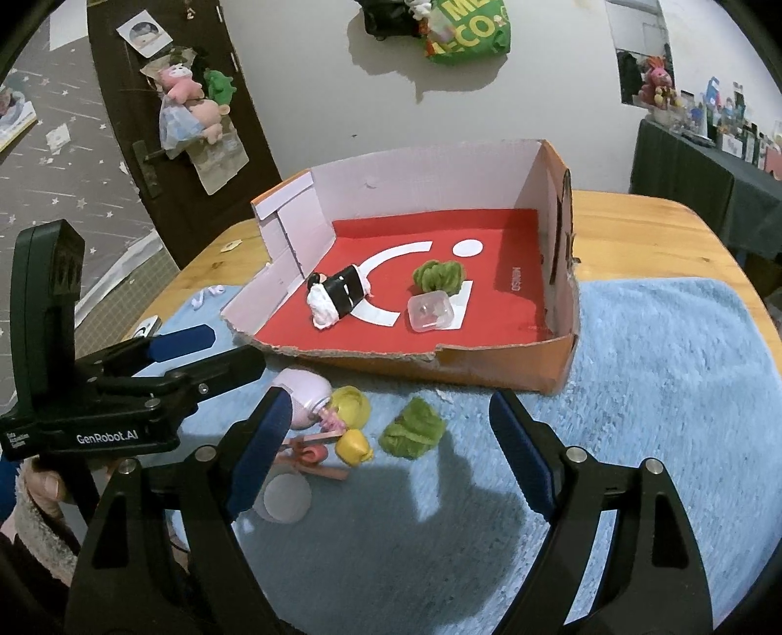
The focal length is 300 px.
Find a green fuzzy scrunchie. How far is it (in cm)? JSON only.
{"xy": [433, 276], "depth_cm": 24.9}
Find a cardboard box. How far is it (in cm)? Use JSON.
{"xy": [384, 212], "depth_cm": 35.4}
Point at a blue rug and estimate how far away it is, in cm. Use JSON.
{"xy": [427, 545], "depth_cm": 12.2}
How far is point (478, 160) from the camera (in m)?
0.272
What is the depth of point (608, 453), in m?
0.125
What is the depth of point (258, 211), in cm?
27.3
